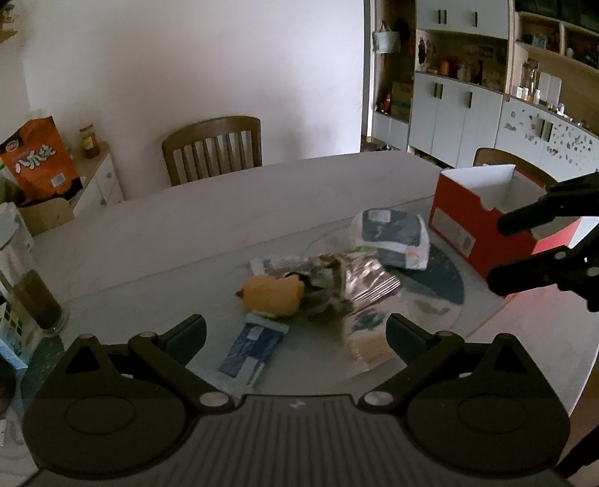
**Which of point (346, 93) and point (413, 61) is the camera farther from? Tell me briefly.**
The more distant is point (413, 61).

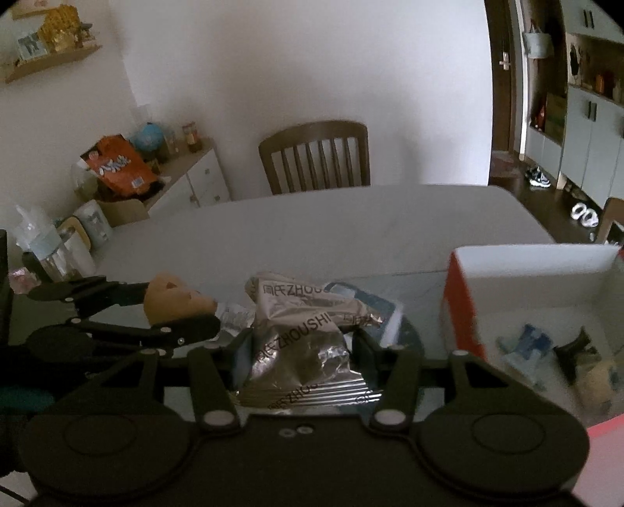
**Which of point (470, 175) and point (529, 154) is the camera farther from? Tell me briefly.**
The more distant is point (529, 154).

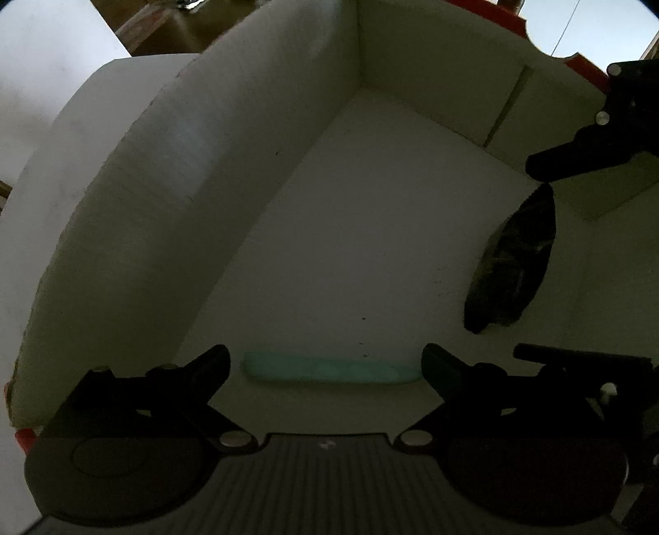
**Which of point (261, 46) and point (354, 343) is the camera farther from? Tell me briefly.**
The more distant is point (354, 343).

